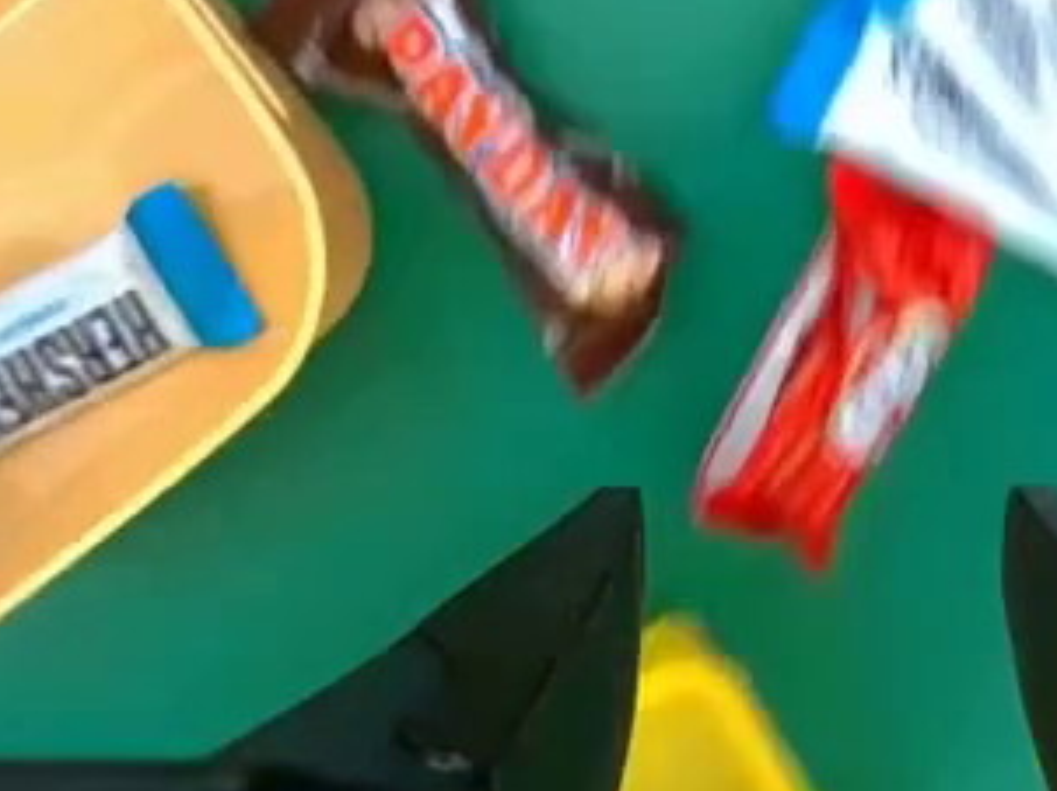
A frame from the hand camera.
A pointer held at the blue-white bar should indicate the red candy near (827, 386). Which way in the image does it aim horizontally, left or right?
right
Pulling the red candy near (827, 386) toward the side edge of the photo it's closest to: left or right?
right
